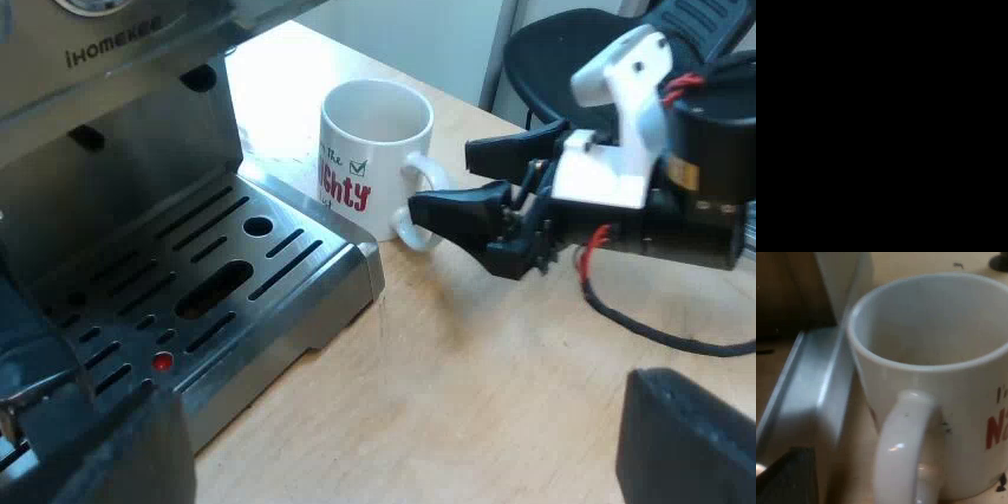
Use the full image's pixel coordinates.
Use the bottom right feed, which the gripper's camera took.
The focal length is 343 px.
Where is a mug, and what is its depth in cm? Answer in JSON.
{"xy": [953, 358], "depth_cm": 21.2}
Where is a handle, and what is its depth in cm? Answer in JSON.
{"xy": [902, 459], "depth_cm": 12.1}
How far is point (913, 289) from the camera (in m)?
0.194
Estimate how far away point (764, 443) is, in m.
0.163
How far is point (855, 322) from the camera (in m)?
0.161
